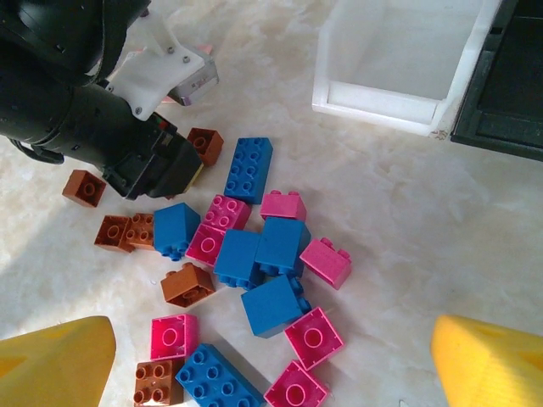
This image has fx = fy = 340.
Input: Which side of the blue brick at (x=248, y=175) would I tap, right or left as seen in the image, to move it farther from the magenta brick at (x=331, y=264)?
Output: Right.
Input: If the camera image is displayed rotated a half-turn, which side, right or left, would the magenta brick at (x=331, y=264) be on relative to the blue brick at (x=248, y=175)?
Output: Left.
